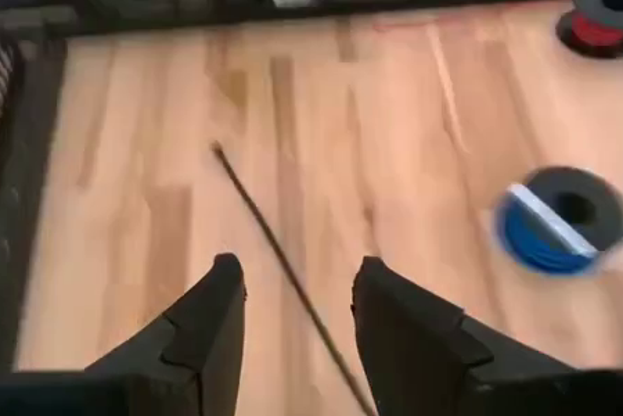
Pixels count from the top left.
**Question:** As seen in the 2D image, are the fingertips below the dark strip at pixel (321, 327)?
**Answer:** No.

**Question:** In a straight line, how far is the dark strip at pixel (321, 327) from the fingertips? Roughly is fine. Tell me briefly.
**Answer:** My estimate: 210 mm.

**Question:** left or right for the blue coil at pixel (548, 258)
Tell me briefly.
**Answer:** Looks like right.

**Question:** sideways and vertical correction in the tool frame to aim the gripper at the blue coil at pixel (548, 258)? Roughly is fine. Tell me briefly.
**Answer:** You'd move 184 mm to the right and 84 mm down.

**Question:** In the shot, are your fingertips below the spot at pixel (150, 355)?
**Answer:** No.

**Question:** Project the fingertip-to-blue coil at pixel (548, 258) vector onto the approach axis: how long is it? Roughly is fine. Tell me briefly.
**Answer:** I'd say 169 mm.

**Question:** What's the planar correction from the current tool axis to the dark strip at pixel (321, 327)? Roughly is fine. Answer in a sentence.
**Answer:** The gripper should go 33 mm to the right and 132 mm down.

